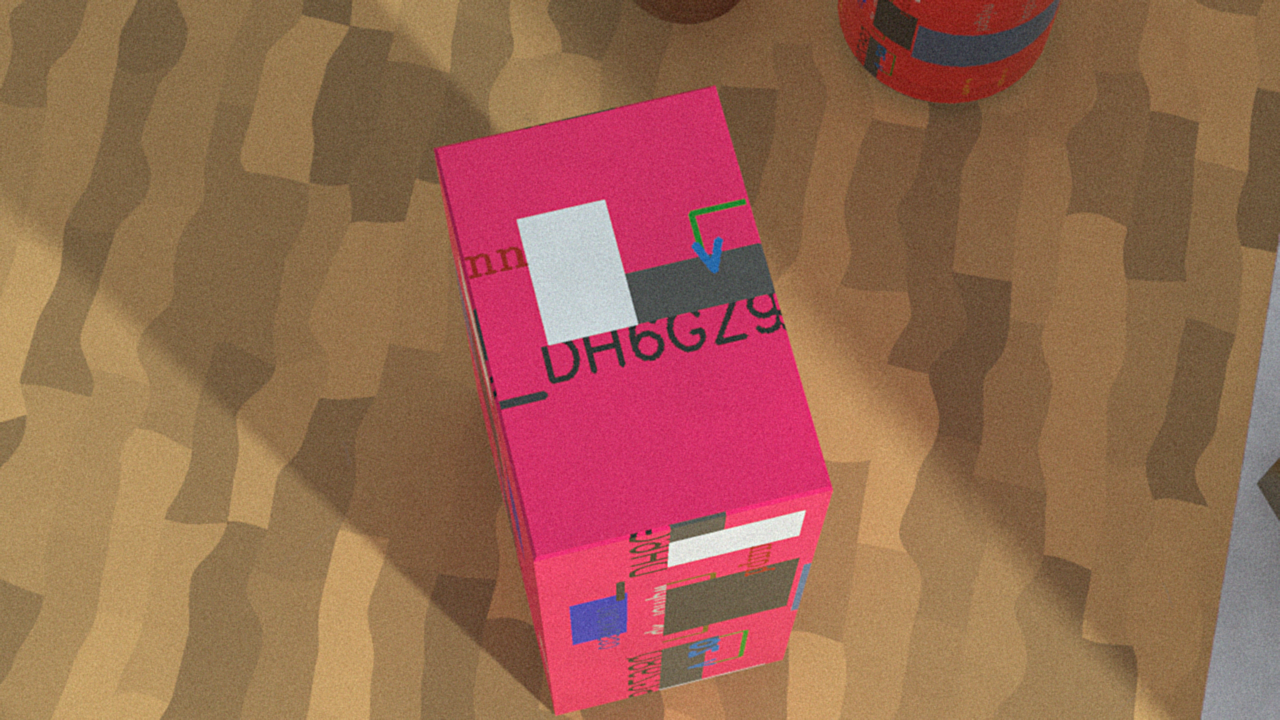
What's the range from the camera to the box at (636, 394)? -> It's roughly 19.6 inches from the lens.
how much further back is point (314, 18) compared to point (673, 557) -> It's 8.0 inches deeper.
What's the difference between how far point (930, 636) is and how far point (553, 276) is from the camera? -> My estimate is 5.6 inches.
